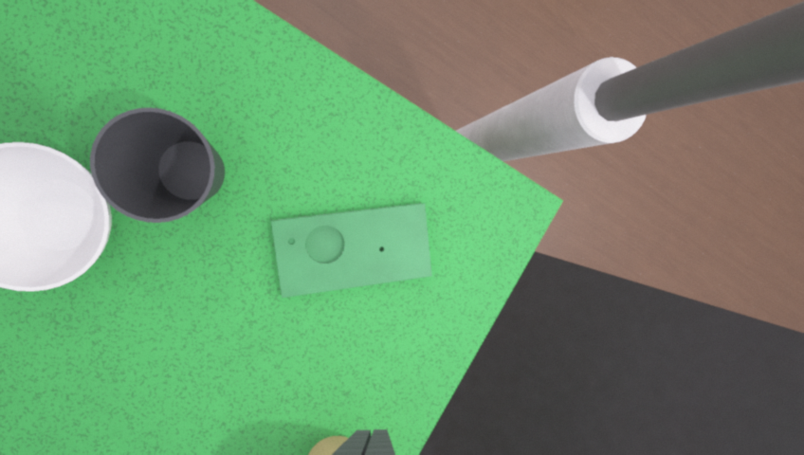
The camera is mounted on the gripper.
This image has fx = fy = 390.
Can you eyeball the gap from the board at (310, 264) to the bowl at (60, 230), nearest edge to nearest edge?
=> Roughly 13.0 centimetres
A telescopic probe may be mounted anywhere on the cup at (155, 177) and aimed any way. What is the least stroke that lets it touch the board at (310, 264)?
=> Roughly 5.5 centimetres
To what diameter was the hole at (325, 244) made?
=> Roughly 3.9 centimetres
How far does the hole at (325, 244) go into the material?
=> Roughly 0.5 centimetres
